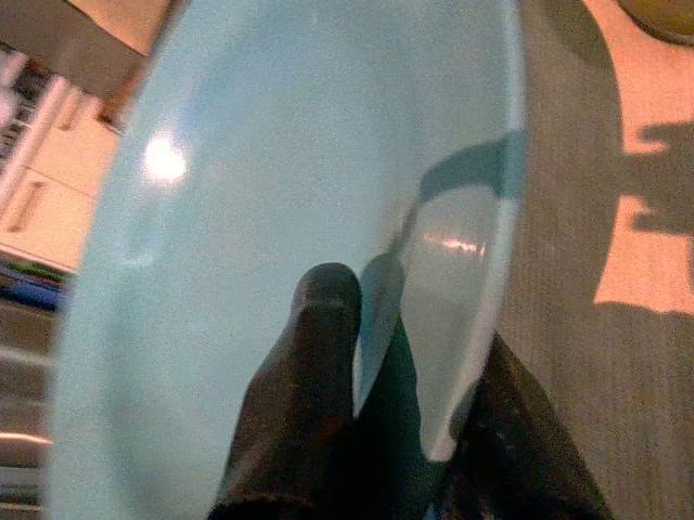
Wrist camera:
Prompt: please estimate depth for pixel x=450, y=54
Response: Roughly 3 inches from the viewpoint.

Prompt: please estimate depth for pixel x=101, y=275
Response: Roughly 8 inches from the viewpoint.

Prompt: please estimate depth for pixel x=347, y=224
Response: Roughly 5 inches from the viewpoint.

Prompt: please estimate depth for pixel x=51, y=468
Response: Roughly 7 inches from the viewpoint.

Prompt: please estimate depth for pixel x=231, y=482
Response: Roughly 2 inches from the viewpoint.

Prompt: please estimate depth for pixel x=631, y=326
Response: Roughly 4 inches from the viewpoint.

